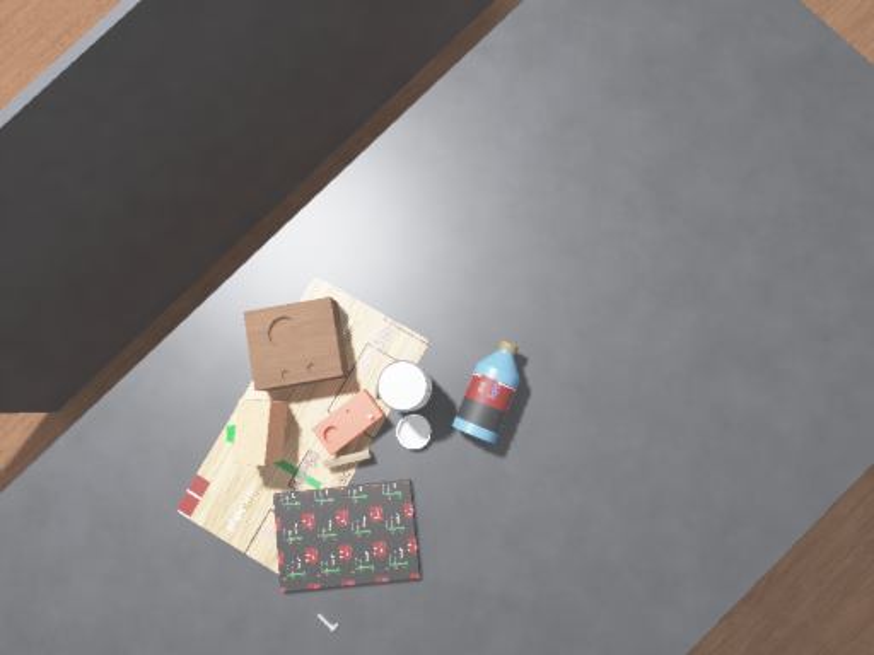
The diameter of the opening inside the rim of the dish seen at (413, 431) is 0.049 m.
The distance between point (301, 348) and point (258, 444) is 0.153 m.
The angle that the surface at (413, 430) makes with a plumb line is 90°.
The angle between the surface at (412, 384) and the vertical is 90°.
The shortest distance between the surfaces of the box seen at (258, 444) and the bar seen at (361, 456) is 0.068 m.
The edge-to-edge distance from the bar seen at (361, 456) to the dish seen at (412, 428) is 0.048 m.
